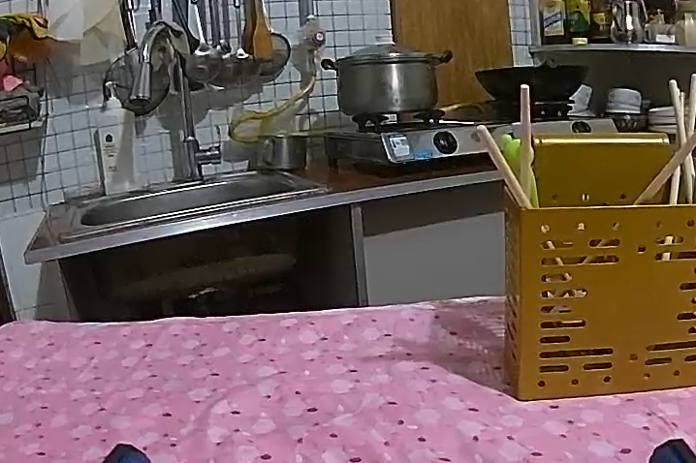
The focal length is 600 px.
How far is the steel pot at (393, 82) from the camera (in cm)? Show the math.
Real size ≈ 23.5 cm
Edges: (336, 86), (436, 81)
Size in the image = √((436 - 336)² + (86 - 81)²) = 100 px
Distance = focal length × real size / size in the image = 600 × 23.5 / 100 = 141.0 cm
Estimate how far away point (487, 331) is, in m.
0.485
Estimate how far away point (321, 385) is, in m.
0.416
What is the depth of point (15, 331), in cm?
51.7
